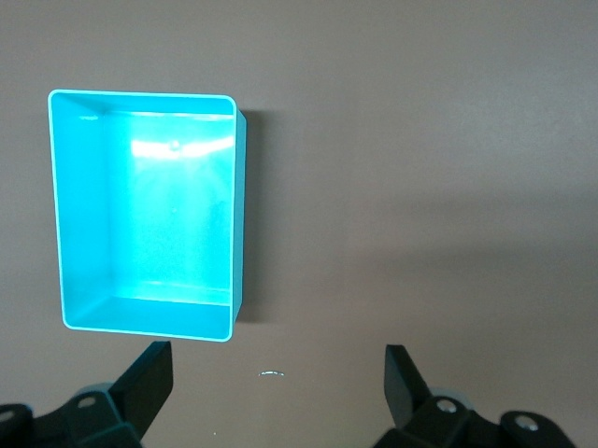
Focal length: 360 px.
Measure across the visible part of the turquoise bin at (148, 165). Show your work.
Physical span: about 24.7 cm
Edges: (56, 213), (243, 218)
Apparent span = sqrt((243 - 56)^2 + (218 - 213)^2) = 187 px
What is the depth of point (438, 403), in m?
0.11
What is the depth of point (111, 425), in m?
0.10
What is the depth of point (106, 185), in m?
0.56
